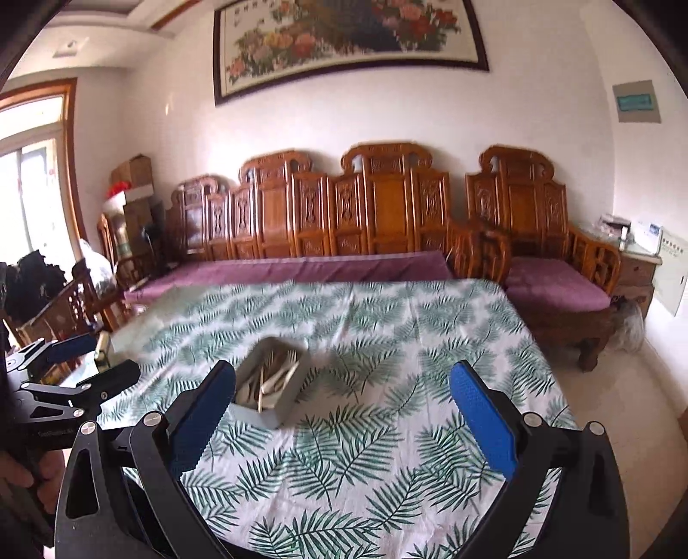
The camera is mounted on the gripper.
checking depth order, pixel 303,69 or pixel 123,309 nearer the camera?
Pixel 303,69

Depth-wise, how much farther is pixel 221,199 than pixel 246,122? Measure in metres.
0.22 m

Let me know the depth of pixel 262,74. Measure in metres.
1.24 m

Calculate the distance from pixel 262,74 to pixel 303,69. Measure in metres.
0.29 m

Between pixel 221,199 and pixel 123,309, how far is it? Measure in metres.
1.14 m

How far does pixel 291,160 sit from pixel 246,122? Measure in metres.
0.46 m

